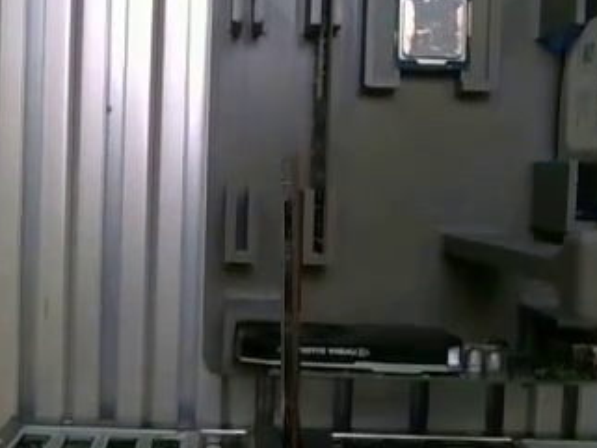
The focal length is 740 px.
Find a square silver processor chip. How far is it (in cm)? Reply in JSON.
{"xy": [432, 19], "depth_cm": 34.3}
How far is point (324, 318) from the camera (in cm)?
35.9
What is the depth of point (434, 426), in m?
0.373
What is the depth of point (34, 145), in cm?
35.9
